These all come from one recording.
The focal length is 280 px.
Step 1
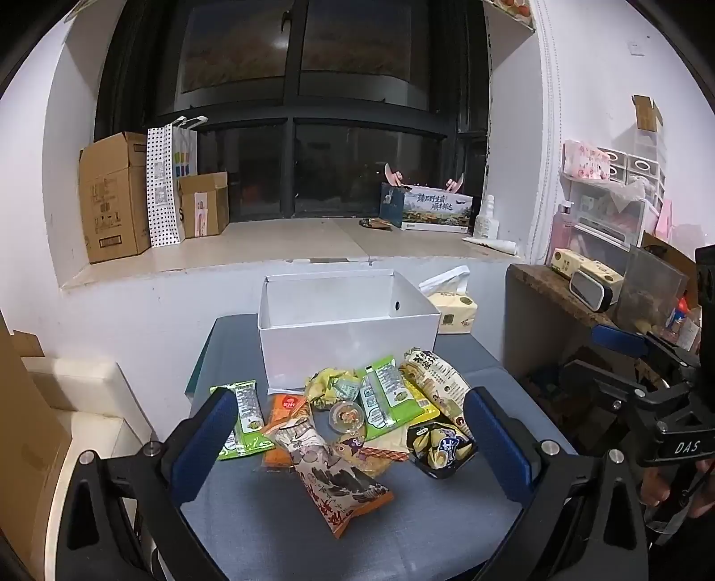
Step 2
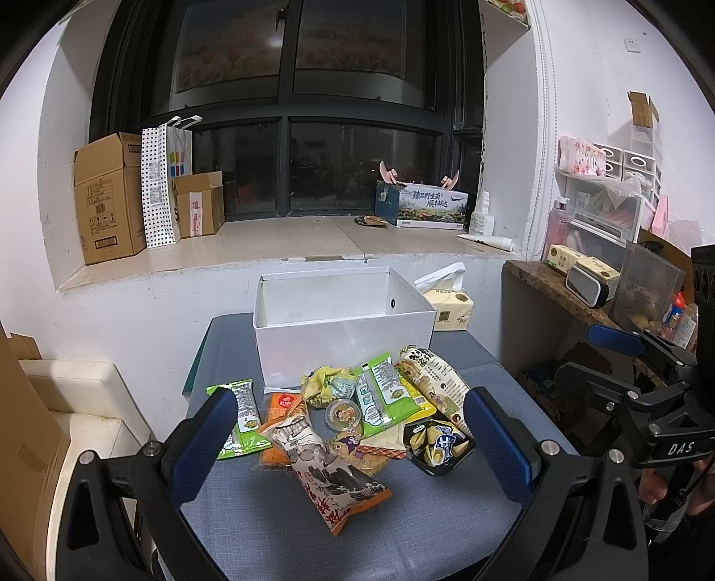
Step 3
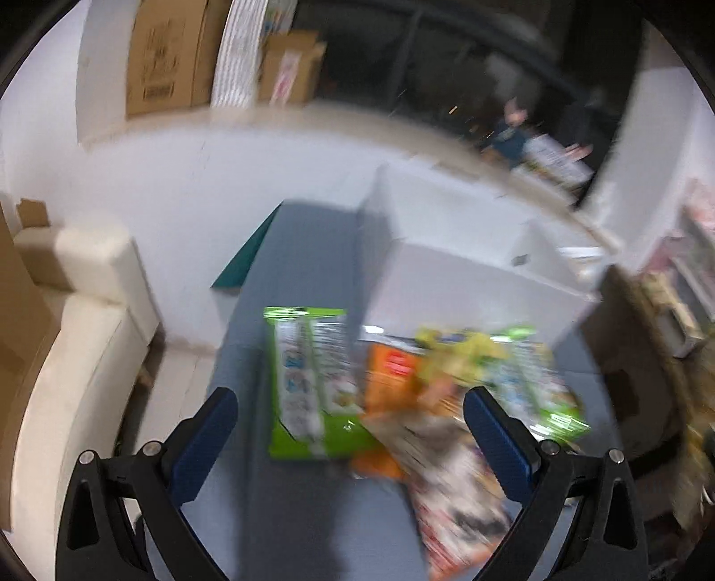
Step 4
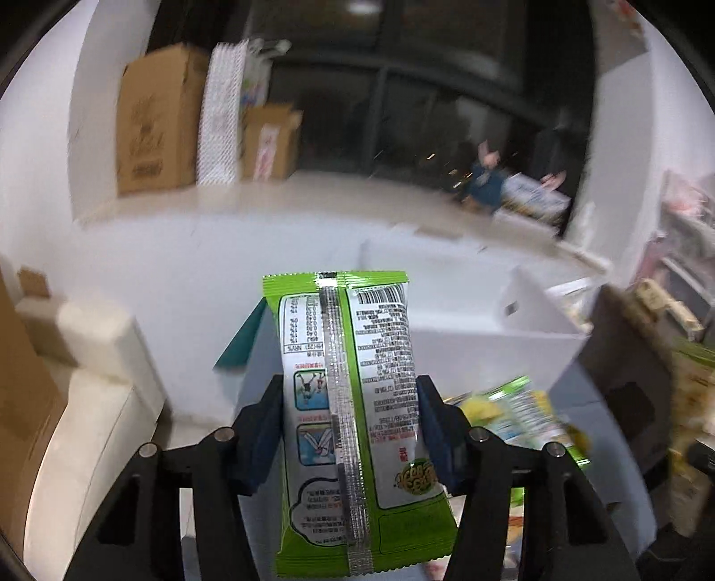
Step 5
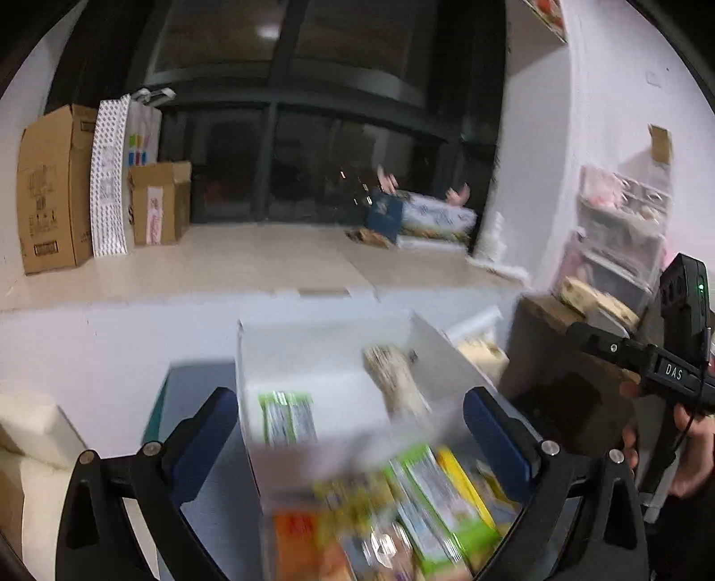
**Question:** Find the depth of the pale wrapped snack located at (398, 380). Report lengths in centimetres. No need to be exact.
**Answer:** 39

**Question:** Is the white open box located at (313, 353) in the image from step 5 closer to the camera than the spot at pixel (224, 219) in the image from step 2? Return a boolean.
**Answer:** true

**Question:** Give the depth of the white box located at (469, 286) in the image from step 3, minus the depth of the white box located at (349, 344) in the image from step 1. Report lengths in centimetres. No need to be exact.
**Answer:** -18

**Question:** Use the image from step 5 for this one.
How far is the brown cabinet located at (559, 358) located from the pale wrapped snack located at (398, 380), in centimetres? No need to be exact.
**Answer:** 103

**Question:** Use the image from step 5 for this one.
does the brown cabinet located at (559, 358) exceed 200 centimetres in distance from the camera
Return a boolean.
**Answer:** false

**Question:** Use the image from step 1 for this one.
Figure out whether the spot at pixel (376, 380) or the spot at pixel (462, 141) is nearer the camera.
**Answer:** spot at pixel (376, 380)

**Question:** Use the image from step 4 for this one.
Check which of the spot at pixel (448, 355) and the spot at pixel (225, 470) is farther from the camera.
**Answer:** spot at pixel (448, 355)

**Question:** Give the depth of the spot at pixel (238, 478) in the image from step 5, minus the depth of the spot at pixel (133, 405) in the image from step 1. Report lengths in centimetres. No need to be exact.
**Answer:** -38

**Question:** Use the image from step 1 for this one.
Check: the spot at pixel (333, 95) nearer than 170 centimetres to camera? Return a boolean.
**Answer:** true

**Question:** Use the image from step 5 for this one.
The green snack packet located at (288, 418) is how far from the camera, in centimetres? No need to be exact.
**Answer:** 35

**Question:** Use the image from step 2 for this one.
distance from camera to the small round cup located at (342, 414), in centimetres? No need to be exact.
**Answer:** 35

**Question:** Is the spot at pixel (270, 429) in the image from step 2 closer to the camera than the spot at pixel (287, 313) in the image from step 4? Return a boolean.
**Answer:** false

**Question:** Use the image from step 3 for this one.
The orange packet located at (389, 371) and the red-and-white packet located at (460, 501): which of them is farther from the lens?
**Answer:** orange packet

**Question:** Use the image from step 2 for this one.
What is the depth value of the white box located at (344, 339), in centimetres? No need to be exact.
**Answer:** 41

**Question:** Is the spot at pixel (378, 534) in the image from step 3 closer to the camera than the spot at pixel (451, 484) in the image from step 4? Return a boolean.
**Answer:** false

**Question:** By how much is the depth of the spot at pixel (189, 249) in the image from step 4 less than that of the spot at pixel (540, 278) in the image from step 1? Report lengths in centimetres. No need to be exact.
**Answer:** 23

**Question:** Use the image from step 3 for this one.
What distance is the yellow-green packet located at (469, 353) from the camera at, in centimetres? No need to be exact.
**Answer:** 21

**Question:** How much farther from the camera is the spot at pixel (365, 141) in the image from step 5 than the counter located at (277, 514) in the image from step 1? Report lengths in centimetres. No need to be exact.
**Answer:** 63

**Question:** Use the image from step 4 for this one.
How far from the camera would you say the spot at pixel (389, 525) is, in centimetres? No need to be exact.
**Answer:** 8

